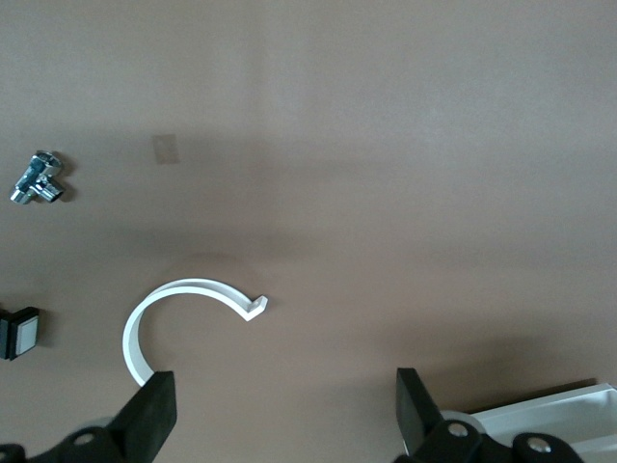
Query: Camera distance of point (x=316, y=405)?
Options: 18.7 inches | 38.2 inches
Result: 18.7 inches
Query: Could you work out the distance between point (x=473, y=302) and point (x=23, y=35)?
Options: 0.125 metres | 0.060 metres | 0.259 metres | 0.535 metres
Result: 0.535 metres
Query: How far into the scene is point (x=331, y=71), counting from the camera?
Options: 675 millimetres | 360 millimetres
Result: 360 millimetres
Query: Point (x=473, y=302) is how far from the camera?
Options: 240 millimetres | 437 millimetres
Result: 437 millimetres
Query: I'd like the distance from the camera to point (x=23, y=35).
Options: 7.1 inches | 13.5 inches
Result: 13.5 inches
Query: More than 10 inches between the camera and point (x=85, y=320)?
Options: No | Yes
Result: Yes
